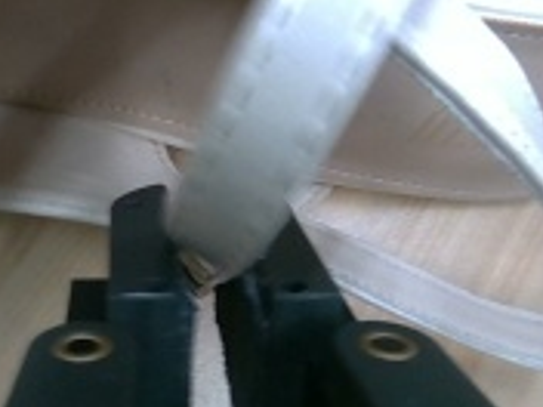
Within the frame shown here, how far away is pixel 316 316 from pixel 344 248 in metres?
0.05

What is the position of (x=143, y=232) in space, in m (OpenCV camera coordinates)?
(-0.018, 0.004, 0.093)

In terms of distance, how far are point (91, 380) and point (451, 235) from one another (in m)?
0.11

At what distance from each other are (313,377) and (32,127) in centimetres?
6.7

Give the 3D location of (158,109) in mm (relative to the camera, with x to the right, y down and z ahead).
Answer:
(-21, -17, 122)

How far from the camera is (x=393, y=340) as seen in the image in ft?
0.26

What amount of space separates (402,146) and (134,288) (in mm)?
77

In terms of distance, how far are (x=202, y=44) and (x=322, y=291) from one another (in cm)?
5.5

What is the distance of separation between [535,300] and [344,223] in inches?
1.94

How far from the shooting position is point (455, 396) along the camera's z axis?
0.07 meters

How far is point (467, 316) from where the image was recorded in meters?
0.14

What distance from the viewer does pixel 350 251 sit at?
5.34 inches

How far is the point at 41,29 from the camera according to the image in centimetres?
11.8

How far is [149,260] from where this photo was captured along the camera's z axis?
8.6 centimetres

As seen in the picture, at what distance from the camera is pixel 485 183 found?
0.507ft

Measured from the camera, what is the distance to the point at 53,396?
0.210ft

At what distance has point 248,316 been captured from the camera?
0.09 m

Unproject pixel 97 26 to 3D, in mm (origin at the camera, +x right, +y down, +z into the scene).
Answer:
(-31, -32, 120)
